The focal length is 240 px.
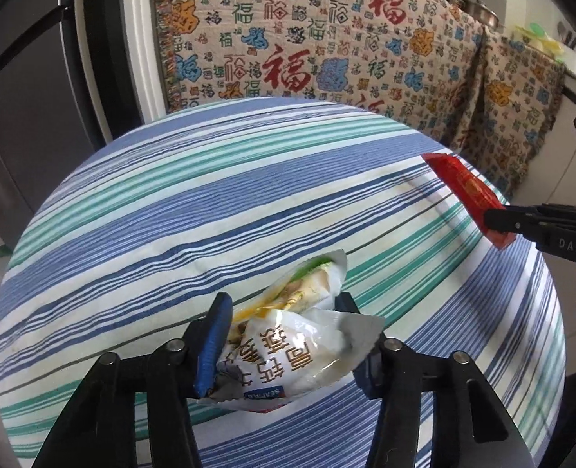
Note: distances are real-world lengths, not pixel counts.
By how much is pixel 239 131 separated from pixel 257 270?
0.763ft

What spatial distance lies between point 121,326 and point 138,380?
0.105 meters

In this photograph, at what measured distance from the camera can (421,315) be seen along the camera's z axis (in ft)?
0.551

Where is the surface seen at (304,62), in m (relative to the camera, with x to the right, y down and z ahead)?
(0.046, -0.459, 0.528)

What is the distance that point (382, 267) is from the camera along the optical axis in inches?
7.71

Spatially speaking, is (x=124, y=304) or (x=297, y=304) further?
(x=124, y=304)

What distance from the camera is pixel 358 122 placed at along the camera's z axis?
383 mm

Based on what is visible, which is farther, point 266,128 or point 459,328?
point 266,128

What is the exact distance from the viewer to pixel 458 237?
0.227 meters

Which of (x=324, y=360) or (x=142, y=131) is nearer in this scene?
(x=324, y=360)

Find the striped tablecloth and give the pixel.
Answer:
[206, 197]

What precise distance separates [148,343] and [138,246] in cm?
9.0

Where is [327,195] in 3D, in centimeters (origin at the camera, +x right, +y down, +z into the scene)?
(4.1, -3.9, 24.3)

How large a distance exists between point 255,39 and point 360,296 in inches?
24.48

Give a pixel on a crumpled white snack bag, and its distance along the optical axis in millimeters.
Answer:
(297,353), 77 millimeters

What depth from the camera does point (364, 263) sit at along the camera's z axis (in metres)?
0.196

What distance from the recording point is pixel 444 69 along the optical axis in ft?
1.843

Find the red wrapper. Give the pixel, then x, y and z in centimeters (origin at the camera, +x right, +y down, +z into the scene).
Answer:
(465, 189), at (17.5, -4.4, 18.8)

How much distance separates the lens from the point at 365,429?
0.113 meters

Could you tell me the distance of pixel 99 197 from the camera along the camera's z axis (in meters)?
0.223
